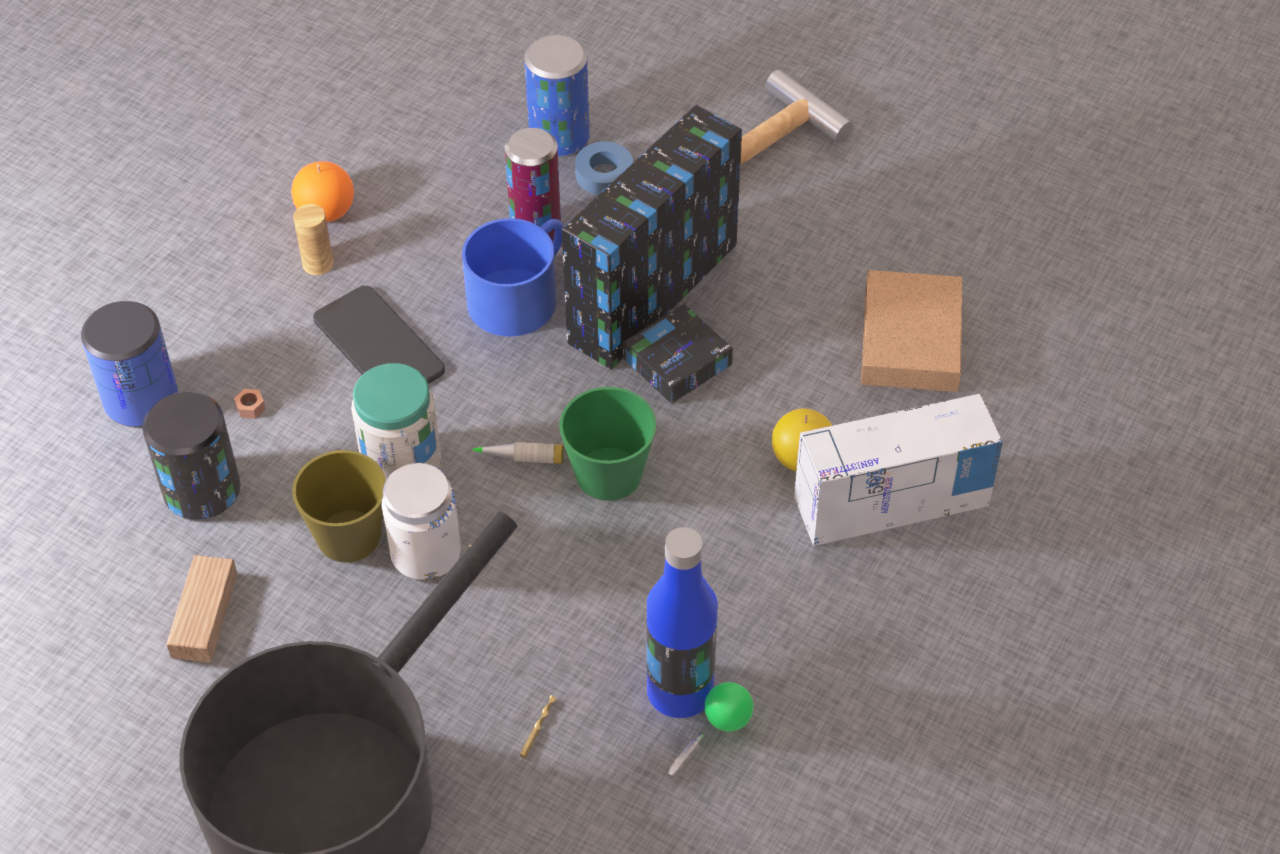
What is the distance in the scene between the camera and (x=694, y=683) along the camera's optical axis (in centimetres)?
184.2

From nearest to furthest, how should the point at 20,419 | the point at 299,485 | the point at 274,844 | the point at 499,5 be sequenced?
the point at 274,844, the point at 299,485, the point at 20,419, the point at 499,5

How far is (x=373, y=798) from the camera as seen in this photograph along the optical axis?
1.83 meters

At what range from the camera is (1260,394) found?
82.94 inches

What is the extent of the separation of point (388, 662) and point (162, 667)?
0.26m

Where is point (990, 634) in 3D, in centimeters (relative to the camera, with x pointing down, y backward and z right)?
(18.9, -193.8, 31.9)

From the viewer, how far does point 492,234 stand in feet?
7.08

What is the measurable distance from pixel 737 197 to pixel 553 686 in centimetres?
56.3

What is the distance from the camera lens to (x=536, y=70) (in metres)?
2.22

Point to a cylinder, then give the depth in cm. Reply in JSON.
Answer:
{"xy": [313, 239], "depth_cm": 216.2}

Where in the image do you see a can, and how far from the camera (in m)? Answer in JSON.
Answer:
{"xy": [128, 360], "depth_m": 2.003}

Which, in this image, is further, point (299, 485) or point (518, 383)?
point (518, 383)

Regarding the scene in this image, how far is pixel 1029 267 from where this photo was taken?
2210 millimetres

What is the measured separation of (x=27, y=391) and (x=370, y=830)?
676mm

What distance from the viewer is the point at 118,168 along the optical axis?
7.546 ft

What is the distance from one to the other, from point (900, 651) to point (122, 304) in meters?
0.81

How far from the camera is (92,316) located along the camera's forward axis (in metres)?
2.03

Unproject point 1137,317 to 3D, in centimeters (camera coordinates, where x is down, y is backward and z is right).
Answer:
(-11.1, -216.8, 50.6)

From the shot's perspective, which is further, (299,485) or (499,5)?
(499,5)
